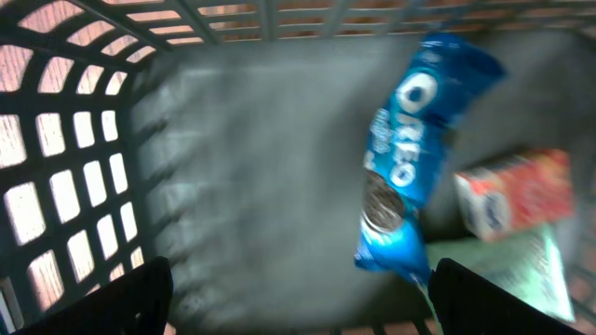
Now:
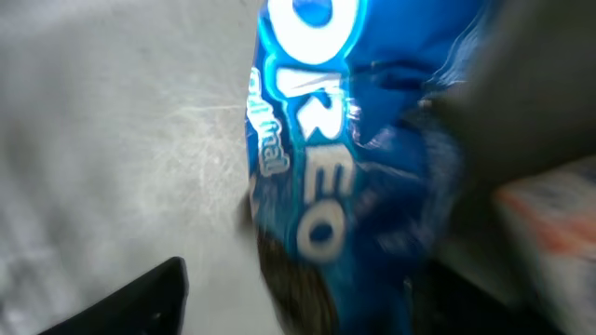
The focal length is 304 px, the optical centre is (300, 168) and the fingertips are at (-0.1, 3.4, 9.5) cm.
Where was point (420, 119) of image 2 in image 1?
[442, 139]
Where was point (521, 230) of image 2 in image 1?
[465, 185]
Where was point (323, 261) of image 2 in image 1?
[402, 186]
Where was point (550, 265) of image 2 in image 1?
[473, 197]
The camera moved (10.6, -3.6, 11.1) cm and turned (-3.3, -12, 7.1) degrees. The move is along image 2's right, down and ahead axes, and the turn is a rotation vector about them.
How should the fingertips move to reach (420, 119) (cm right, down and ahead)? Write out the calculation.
Same point in image 1: (442, 139)
Lens distortion: small
Corrected for the turn = (442, 139) rotated by (3.3, 12, -7.1) degrees = (524, 92)
Disparity in x = 524 - 420 = 104 px
Pixels from centre = 524 - 300 = 224 px
Depth = (focal length * move right - pixels from centre * move ahead) / disparity = (304 * 10.6 - 224 * 11.1) / 104 = (3222.4 - 2486.4) / 104 = 736 / 104 = 7.1 cm
Right of the camera = (x - centre x) * depth / focal length = (420 - 300) * 7.1 / 304 = 2.8 cm
Down from the camera = (y - centre y) * depth / focal length = (119 - 168) * 7.1 / 304 = -1.1 cm
From the fingertips = (right, down, depth) - fingertips = (2.8, -1.1, 7.1) - (-0.1, 3.4, 9.5) = (2.9, -4.5, -2.4) cm
Would closing now pinch that exact spot? no
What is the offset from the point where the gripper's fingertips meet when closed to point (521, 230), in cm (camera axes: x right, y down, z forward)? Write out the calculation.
Same point in image 1: (465, 185)
Lens distortion: small
Corrected for the turn = (465, 185) rotated by (3.3, 12, -7.1) degrees = (559, 141)
Disparity in y = 141 - 230 = -89 px
Pixels from centre = 141 - 168 = -27 px
Depth = (focal length * move down - pixels from centre * move ahead) / disparity = (304 * (-3.6) - (-27) * 11.1) / (-89) = (-1094.4 - (-299.7)) / (-89) = -794.7 / (-89) = 8.9 cm
Right of the camera = (x - centre x) * depth / focal length = (521 - 300) * 8.9 / 304 = 6.5 cm
Down from the camera = (y - centre y) * depth / focal length = (230 - 168) * 8.9 / 304 = 1.8 cm
From the fingertips = (right, down, depth) - fingertips = (6.5, 1.8, 8.9) - (-0.1, 3.4, 9.5) = (6.6, -1.6, -0.6) cm
Would closing now pinch that exact spot? no
